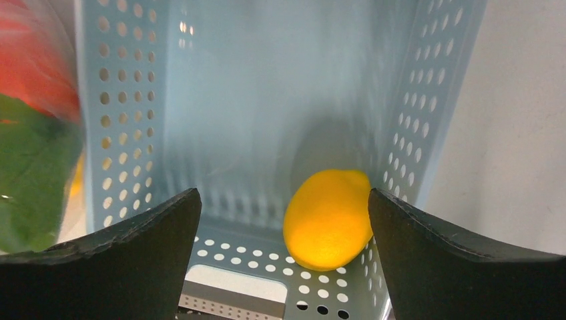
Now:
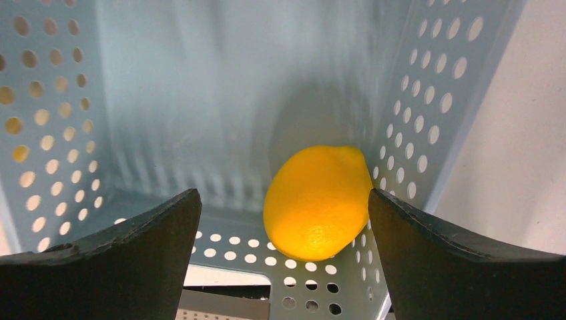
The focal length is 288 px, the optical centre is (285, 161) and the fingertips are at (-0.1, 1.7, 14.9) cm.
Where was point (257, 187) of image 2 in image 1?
[279, 207]
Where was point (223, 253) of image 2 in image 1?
[247, 262]
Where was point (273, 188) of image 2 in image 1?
[291, 205]
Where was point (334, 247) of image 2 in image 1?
[343, 254]
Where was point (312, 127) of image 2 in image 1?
[326, 155]
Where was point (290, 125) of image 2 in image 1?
[308, 153]
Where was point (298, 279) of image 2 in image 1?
[311, 287]
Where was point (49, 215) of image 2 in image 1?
[115, 215]
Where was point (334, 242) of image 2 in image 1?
[342, 249]
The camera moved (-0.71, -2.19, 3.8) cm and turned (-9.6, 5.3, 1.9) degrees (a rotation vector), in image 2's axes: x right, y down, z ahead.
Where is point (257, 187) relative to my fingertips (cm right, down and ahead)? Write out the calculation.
In image 1: (279, 207)
Lens distortion: small
With the camera's turn undone = (279, 207) rotated by (9.6, -5.3, -1.9) degrees = (253, 159)
Shift in y = 159 - 187 = -28 px
Pixels from centre = 159 - 161 = -2 px
Depth = (focal length * move down - pixels from centre * move ahead) / shift = (288 * (-2.19) - (-2) * 3.8) / (-28) = (-630.72 - (-7.6)) / (-28) = -623.12 / (-28) = 22.3 cm
Right of the camera = (x - centre x) * depth / focal length = (257 - 285) * 22.3 / 288 = -2.2 cm
Down from the camera = (y - centre y) * depth / focal length = (187 - 161) * 22.3 / 288 = 2.0 cm
From the fingertips = (right, down, depth) - fingertips = (-2.2, 2.0, 22.3) - (-0.1, 1.7, 14.9) = (-2.1, 0.3, 7.4) cm
Would the fingertips close on that exact spot? no
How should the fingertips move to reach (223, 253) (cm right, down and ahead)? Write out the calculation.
In image 1: (247, 262)
Lens distortion: small
With the camera's turn undone = (247, 262) rotated by (9.6, -5.3, -1.9) degrees = (224, 213)
Shift in y = 213 - 253 = -40 px
Pixels from centre = 213 - 161 = 52 px
Depth = (focal length * move down - pixels from centre * move ahead) / shift = (288 * (-2.19) - 52 * 3.8) / (-40) = (-630.72 - 197.6) / (-40) = -828.32 / (-40) = 20.7 cm
Right of the camera = (x - centre x) * depth / focal length = (223 - 285) * 20.7 / 288 = -4.5 cm
Down from the camera = (y - centre y) * depth / focal length = (253 - 161) * 20.7 / 288 = 6.6 cm
From the fingertips = (right, down, depth) - fingertips = (-4.5, 6.6, 20.7) - (-0.1, 1.7, 14.9) = (-4.4, 4.9, 5.8) cm
Would the fingertips close on that exact spot? no
